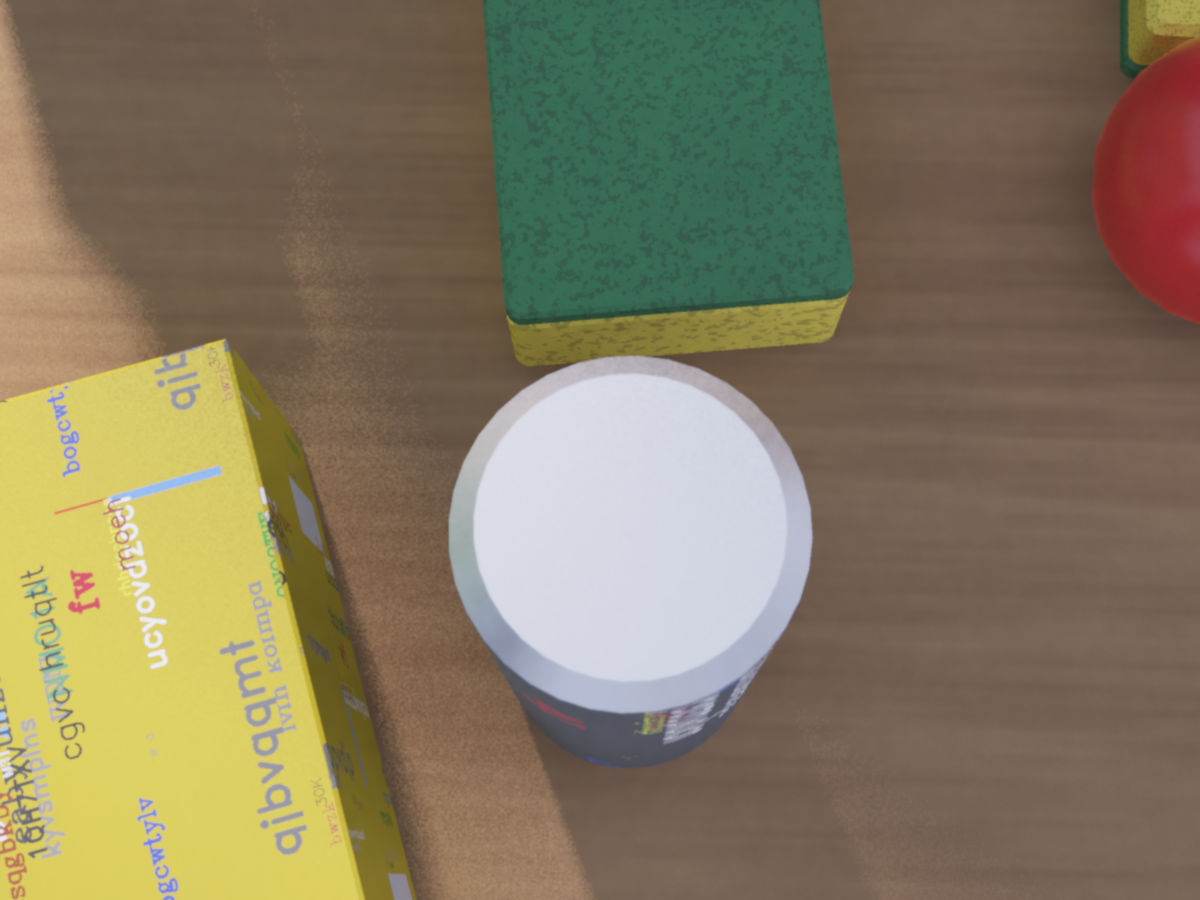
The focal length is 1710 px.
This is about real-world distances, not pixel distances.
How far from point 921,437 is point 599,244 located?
0.09m

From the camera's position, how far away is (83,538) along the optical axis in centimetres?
30.7

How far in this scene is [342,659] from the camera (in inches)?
13.90

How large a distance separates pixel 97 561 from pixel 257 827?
0.183ft

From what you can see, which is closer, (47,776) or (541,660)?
(541,660)

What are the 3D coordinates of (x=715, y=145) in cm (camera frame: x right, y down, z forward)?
(2.5, -6.5, 36.5)

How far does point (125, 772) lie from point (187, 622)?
0.03m

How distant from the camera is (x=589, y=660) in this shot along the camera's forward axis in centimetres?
24.1

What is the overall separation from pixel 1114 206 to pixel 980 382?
51 mm

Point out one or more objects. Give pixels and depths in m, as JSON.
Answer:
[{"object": "can", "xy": [630, 553], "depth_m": 0.245}]

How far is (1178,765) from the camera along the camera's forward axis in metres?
0.37

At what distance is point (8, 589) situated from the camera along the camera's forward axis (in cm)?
30.5

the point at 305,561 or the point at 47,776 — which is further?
the point at 305,561

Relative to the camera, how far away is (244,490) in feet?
1.01

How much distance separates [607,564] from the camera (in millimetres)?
245

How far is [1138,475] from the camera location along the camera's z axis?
0.38m

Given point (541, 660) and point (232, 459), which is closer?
point (541, 660)

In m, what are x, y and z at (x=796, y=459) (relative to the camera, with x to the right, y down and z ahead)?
(0.044, 0.002, 0.386)
